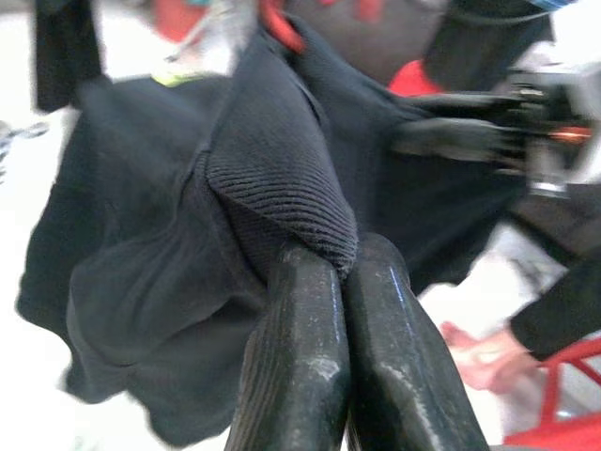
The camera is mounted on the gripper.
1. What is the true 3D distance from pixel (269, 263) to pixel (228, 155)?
I get 3.3 cm.
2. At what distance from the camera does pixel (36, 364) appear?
70.9 cm from the camera.
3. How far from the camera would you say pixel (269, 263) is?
The depth is 8.4 cm.
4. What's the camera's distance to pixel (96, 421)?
It's about 68.8 cm away.
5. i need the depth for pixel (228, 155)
That's 9.9 cm.
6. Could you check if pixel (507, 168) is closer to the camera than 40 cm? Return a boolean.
True
